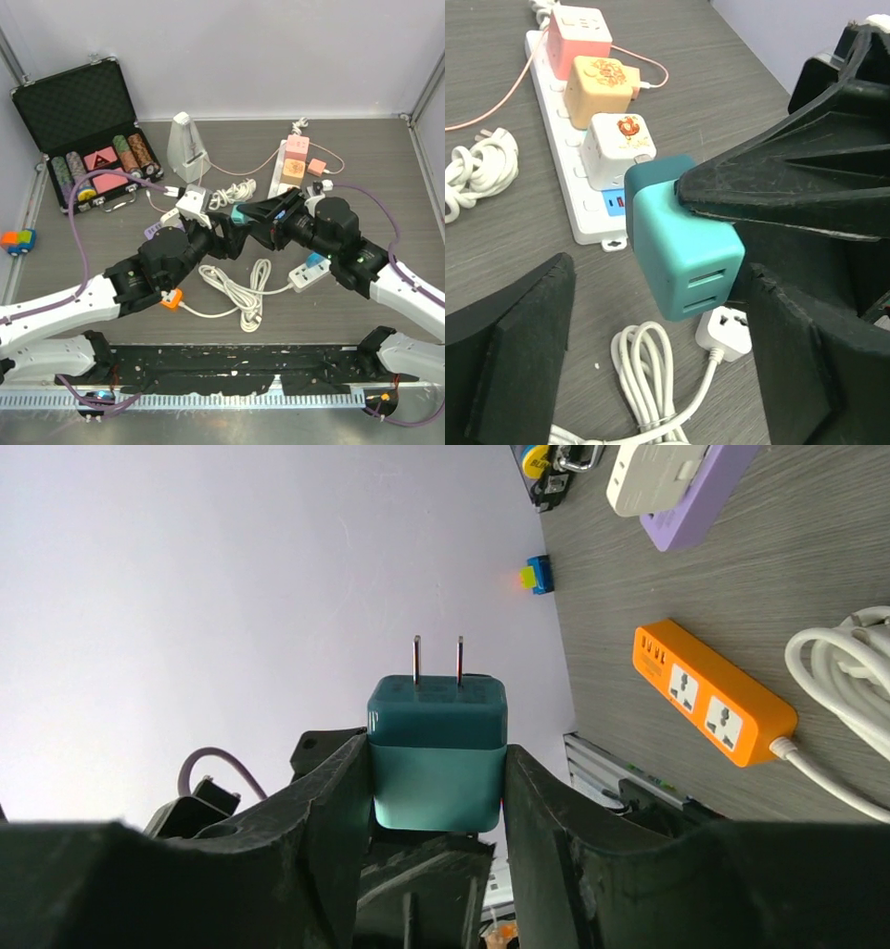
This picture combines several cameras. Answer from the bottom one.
Q: Which is further into the scene, the orange power strip at (712, 691) or the teal two-prong charger at (437, 756)? Format: JSON
A: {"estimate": "orange power strip"}
Q: Could a parallel gripper set to 10 cm close around the orange power strip at (712, 691)? Format: JSON
A: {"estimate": true}
